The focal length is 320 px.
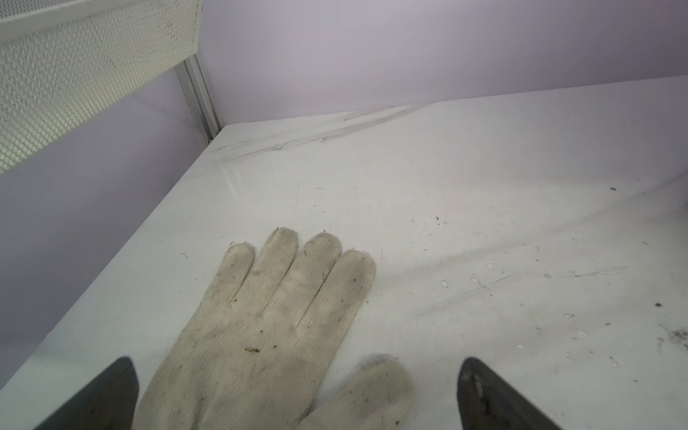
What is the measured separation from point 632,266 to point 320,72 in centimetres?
39.0

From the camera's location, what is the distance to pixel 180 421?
0.17 meters

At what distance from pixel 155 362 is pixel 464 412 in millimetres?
194

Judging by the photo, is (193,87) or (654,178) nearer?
(654,178)

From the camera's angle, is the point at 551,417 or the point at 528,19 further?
the point at 528,19

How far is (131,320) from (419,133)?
334 millimetres

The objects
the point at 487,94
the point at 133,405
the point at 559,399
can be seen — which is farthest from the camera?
the point at 487,94

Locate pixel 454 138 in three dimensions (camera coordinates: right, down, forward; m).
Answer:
(0.116, -0.078, 0.358)

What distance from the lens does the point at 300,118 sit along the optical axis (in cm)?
46.7

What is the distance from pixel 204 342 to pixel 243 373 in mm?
36

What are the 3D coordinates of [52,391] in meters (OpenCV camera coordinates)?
(-0.196, 0.111, 0.193)

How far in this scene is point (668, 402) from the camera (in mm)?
167

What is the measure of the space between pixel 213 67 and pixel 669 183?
20.73 inches

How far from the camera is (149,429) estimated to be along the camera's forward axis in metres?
0.16

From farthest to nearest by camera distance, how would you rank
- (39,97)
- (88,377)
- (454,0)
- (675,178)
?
(454,0) → (675,178) → (88,377) → (39,97)

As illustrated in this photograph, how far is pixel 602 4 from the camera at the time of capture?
38.6cm

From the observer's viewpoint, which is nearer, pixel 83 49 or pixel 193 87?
pixel 83 49

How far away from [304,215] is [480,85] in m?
0.31

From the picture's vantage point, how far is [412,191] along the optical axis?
0.989ft

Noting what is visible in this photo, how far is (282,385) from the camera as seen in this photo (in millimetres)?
178

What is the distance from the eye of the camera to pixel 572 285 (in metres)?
0.21

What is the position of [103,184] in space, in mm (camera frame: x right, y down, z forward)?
(-259, -30, 306)

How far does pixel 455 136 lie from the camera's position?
14.26 inches
